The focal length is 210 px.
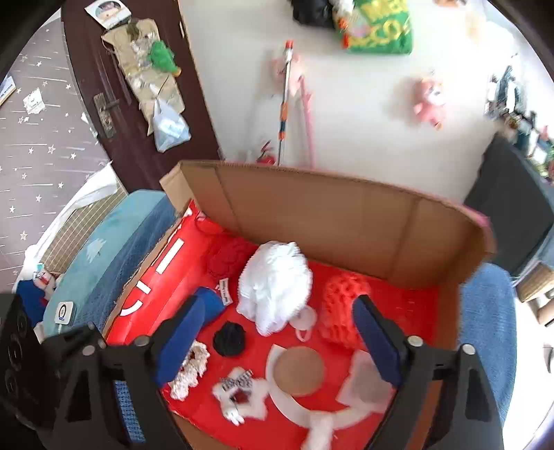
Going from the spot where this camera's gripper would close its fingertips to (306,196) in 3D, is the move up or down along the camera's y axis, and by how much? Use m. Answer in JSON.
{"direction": "up", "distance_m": 0.079}

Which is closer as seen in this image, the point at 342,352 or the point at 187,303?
the point at 187,303

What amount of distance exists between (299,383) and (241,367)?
0.068m

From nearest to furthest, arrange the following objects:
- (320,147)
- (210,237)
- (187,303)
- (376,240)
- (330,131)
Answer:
1. (187,303)
2. (376,240)
3. (210,237)
4. (330,131)
5. (320,147)

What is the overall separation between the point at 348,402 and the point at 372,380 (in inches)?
1.35

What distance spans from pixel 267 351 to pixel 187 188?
0.241 meters

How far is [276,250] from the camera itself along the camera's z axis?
201 millimetres

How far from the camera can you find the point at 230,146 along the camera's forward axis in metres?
1.497

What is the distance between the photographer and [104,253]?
15.26 inches

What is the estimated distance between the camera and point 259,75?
95.6 cm

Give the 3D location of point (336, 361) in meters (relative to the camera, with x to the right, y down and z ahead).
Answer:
(0.062, 0.129, 0.195)

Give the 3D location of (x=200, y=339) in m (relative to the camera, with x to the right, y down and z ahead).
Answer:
(-0.096, 0.124, 0.233)

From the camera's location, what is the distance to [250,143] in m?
1.401

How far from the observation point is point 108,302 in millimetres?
284

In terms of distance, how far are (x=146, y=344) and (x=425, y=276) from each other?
0.257 m

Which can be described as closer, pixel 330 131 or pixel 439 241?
pixel 439 241

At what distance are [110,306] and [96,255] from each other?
212 millimetres

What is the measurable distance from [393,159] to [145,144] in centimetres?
141.4

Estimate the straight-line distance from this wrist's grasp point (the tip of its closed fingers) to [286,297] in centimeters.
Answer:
6.5

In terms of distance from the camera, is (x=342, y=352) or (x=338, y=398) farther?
(x=342, y=352)

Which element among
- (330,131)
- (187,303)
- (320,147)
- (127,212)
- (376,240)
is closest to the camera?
(187,303)

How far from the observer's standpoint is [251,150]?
56.74 inches

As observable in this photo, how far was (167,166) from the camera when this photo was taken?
1.145 metres

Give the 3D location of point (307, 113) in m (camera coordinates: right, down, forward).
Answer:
(0.164, -0.696, 1.004)

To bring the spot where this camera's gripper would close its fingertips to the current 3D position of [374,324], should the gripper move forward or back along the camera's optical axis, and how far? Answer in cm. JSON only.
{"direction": "back", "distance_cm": 4.9}

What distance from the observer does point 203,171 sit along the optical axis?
0.787 feet

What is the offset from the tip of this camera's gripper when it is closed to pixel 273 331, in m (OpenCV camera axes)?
(-0.005, 0.058, 0.077)
